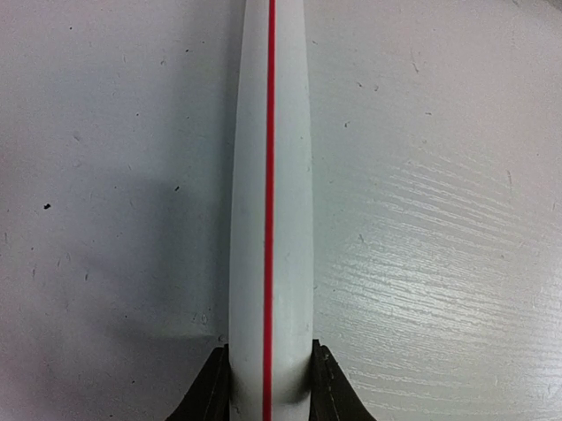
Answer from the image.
Q1. Along the viewing direction, how far away is the surface at [70, 125]? Measure in m.
A1. 0.121

Q2. As seen in the photo, which lies farther from the camera: the surface at [531, 273] or the surface at [186, 32]?
A2. surface at [186, 32]

Q3. How much distance separates the camera from the surface at [167, 65]? Measure in m.
A3. 0.125

